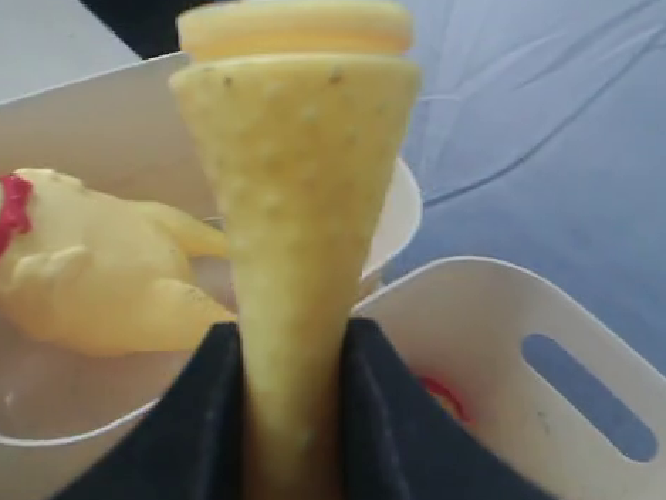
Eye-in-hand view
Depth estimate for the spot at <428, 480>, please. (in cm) 7.4 cm.
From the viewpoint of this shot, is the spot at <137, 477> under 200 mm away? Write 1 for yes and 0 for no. 1
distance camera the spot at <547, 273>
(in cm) 56.5 cm.
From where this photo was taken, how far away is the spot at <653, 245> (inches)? 19.3 in.
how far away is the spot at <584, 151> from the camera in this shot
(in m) 0.494 m.
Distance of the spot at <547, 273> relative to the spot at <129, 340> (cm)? 34.3 cm.
